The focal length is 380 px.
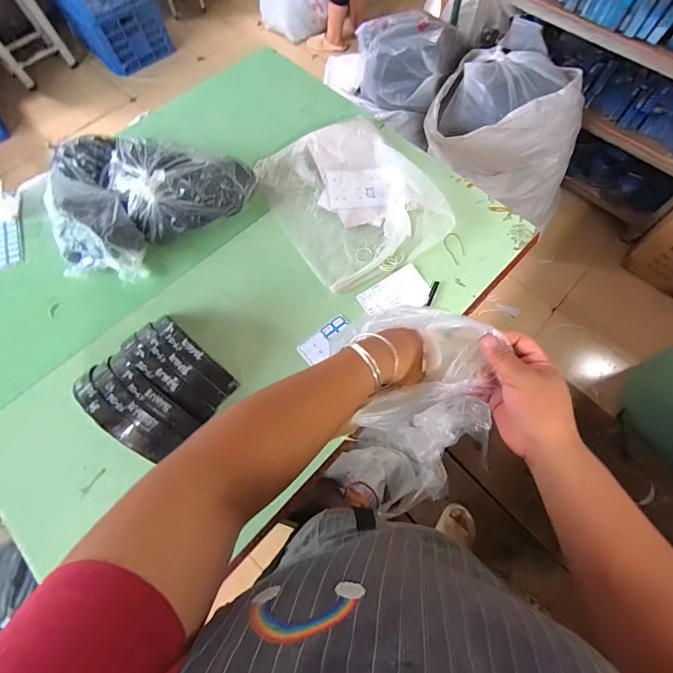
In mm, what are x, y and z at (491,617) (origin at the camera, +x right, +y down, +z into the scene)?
(89, 156, 222)

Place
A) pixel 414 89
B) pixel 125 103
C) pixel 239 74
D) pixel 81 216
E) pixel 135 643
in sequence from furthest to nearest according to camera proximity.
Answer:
pixel 125 103 → pixel 414 89 → pixel 239 74 → pixel 81 216 → pixel 135 643

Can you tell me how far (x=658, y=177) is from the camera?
137.7 centimetres

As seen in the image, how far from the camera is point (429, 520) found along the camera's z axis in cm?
123.0

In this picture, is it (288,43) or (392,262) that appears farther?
(288,43)

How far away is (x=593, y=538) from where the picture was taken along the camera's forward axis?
30.2cm

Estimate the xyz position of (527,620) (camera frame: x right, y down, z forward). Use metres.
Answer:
(0.112, 0.162, 0.227)

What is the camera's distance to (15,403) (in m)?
0.805

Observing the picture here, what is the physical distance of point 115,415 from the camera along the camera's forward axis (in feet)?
2.181

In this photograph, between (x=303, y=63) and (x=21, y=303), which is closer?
(x=21, y=303)

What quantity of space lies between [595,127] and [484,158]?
45.7 centimetres

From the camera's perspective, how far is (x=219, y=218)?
0.904 m

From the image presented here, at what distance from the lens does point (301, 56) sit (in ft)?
7.168

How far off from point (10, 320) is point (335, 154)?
2.728 ft

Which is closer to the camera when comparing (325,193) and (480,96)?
(325,193)

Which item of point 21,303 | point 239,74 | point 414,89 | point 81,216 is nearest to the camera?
point 81,216

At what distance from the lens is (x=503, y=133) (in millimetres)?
1350

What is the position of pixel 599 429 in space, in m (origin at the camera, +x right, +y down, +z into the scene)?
(0.938, 0.322, 1.313)

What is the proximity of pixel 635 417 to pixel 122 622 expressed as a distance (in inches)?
65.41

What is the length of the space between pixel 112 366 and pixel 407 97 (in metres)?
1.497

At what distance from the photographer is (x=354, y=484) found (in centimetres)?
96.2

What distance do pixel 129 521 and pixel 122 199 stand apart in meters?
0.774

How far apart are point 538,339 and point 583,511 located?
4.550 ft
